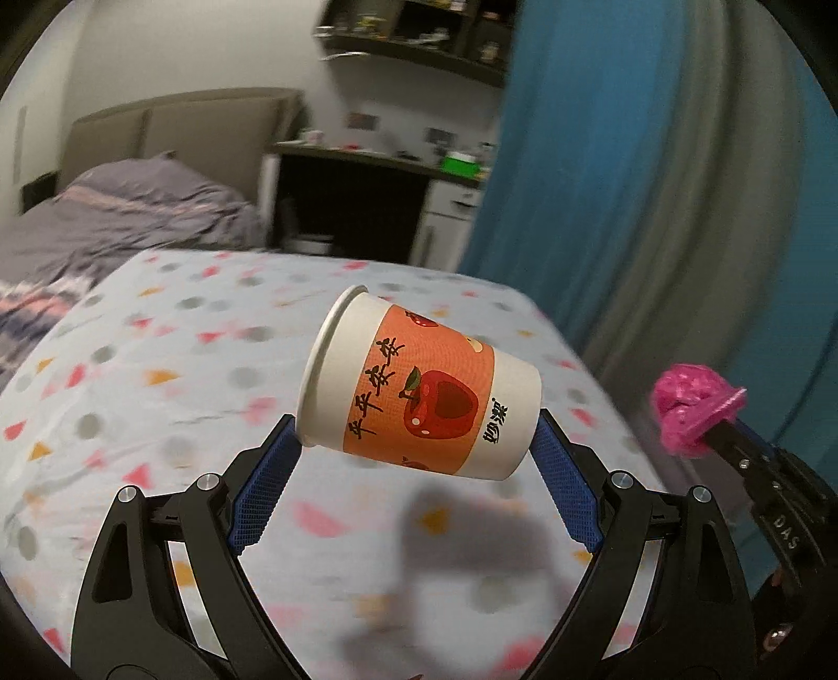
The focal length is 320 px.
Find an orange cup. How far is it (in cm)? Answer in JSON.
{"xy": [399, 388], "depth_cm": 9.8}
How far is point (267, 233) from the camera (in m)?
1.23
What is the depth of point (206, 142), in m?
1.13
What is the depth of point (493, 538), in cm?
19.9
